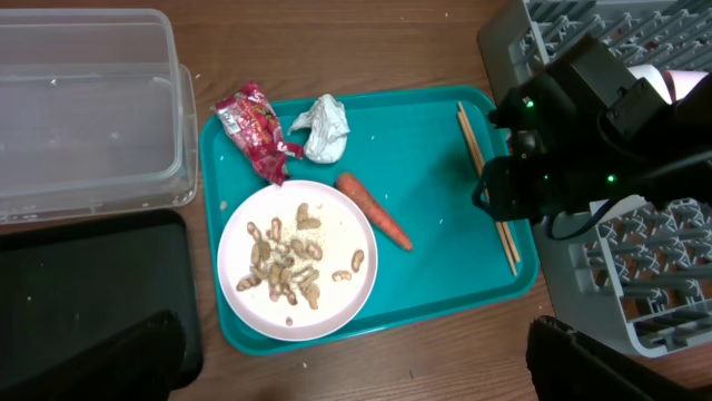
> Of the two, point (552, 80) and point (562, 272), which one is farther back?
point (562, 272)
> Judging from the image, how far is point (43, 231) from point (562, 272)?
approx. 0.622m
> Which is closer: point (540, 263), point (43, 231)?
point (43, 231)
> In this picture, how far from the camera is point (455, 40)?
approx. 0.562m
> What's the camera depth reading for point (189, 152)?
approx. 0.432m
> Point (11, 134) closer than 0.9m to the lens? True or false?
true
